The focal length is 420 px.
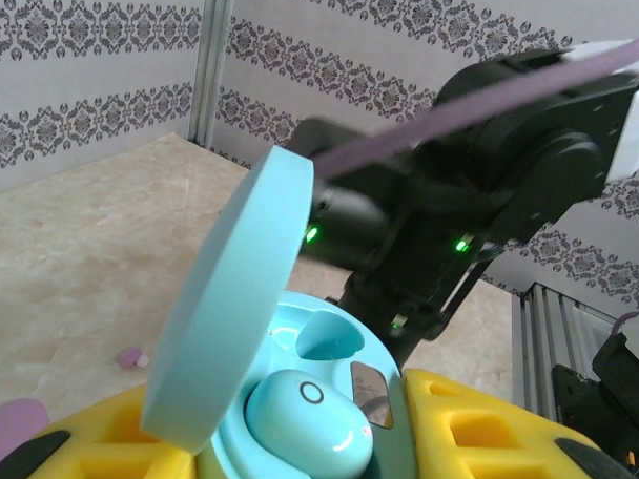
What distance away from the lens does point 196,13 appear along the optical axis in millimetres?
730

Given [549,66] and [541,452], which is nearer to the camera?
[541,452]

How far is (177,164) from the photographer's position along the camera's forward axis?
73.3 cm

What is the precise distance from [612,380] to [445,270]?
1.120ft

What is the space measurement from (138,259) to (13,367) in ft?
0.604

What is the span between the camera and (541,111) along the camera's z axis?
0.174 m

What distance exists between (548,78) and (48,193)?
612 mm

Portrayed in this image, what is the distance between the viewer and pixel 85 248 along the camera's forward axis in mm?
500

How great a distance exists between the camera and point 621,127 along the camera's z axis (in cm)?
18.8

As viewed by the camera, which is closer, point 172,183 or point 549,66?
point 549,66

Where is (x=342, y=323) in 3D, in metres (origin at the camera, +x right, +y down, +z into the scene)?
(0.006, 0.021, 0.107)

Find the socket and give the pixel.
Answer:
[326,337]

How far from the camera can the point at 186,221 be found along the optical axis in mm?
605

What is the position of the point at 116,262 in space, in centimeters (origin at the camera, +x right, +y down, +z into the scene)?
(-24.9, 2.8, 49.7)

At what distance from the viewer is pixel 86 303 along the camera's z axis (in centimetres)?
43.5

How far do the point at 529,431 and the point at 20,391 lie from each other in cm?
41.1

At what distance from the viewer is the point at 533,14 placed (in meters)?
0.594

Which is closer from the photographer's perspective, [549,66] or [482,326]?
[549,66]

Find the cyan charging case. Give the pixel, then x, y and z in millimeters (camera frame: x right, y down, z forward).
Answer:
(236, 302), at (-11, 8, 54)
